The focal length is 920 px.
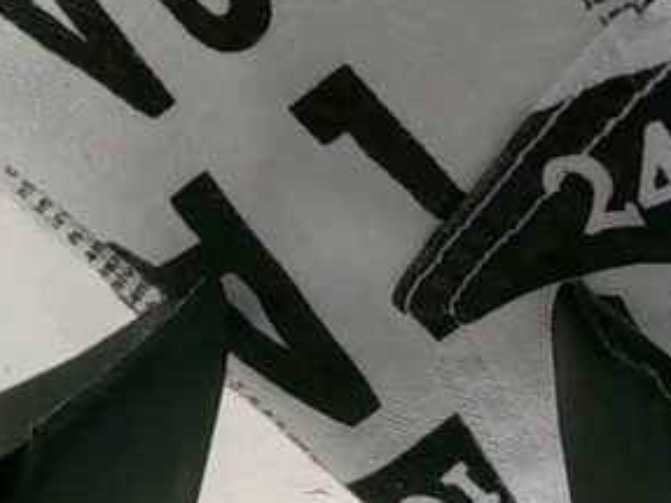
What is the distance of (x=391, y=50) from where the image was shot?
0.375 ft

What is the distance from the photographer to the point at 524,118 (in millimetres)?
114

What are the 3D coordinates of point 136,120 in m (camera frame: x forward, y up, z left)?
(0.133, 0.019, 0.028)

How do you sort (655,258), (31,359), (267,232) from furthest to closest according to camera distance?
(31,359)
(267,232)
(655,258)

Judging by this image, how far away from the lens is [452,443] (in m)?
0.161

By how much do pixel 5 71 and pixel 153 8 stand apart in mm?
25

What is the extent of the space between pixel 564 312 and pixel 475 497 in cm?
5.2

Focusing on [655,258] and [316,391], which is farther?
[316,391]

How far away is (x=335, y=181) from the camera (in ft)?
0.434

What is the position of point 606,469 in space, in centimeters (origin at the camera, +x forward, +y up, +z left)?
(10.6, -2.6, -3.2)

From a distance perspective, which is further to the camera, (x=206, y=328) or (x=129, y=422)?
(x=206, y=328)

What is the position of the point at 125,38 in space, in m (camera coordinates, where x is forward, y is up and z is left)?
(0.124, 0.028, 0.028)

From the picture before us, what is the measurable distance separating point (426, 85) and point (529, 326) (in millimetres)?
44

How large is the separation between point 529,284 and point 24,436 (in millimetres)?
74

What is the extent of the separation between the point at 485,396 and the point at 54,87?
0.083m

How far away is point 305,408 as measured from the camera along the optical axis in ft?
0.538

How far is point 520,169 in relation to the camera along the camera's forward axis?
4.68 inches

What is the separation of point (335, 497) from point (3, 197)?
0.100 metres

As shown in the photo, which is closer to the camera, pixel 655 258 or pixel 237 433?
pixel 655 258

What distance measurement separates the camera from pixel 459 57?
112 mm

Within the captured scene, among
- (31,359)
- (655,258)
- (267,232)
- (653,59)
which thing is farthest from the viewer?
(31,359)

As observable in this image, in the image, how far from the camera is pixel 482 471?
16.4 centimetres

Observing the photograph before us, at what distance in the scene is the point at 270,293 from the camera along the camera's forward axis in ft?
0.493
